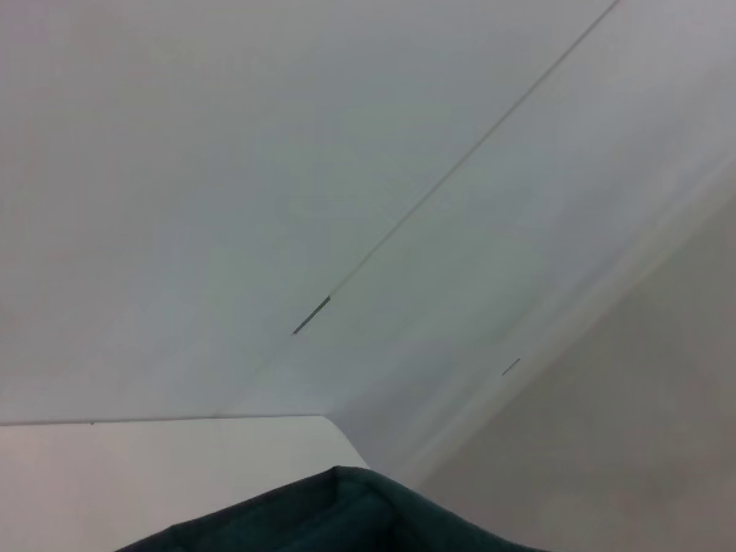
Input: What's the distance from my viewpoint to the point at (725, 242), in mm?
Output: 1631mm.
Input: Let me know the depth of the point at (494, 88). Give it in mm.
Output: 544mm.
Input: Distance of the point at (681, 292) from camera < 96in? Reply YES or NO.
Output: YES.
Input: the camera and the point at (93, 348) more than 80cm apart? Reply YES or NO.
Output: NO.
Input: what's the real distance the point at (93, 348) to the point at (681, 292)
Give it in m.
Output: 1.450m.
